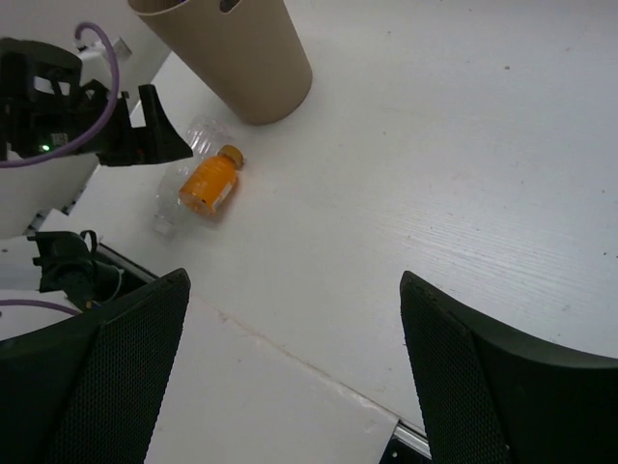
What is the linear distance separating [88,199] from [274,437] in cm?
60.9

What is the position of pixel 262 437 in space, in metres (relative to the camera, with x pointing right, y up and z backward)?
(-0.058, -0.247, -0.466)

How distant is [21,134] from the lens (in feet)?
1.289

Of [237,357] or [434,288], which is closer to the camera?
[434,288]

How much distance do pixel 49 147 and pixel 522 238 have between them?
0.544 m

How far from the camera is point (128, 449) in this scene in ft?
0.330

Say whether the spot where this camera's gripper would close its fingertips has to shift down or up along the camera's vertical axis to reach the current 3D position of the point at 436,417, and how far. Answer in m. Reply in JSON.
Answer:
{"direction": "down", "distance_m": 0.034}

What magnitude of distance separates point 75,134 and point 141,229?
0.274m

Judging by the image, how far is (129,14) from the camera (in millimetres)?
836

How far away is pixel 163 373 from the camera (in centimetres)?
12.4

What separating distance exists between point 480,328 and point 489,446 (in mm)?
25

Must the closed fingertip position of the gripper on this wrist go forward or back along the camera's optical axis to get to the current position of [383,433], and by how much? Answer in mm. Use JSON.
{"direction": "forward", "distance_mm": 268}

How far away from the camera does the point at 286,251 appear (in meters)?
0.550

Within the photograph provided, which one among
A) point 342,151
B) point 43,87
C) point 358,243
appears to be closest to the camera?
point 43,87

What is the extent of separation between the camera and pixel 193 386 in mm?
527

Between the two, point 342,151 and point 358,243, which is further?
point 342,151

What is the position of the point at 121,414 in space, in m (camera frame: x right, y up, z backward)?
(-0.048, -0.045, -0.096)

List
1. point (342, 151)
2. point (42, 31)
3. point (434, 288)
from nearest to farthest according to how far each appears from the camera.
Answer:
point (434, 288) → point (342, 151) → point (42, 31)

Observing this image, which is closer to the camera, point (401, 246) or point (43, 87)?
point (43, 87)

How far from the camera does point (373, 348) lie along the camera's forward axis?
0.457 m

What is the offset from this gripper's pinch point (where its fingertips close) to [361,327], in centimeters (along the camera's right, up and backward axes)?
(7.2, -9.5, -32.2)

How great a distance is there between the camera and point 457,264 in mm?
454

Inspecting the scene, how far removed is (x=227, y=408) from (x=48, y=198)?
654 millimetres

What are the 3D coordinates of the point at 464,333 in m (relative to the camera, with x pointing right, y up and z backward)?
(0.036, -0.022, -0.087)

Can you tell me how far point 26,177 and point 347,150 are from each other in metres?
0.676

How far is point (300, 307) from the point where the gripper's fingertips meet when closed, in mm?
370

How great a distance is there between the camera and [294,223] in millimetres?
562
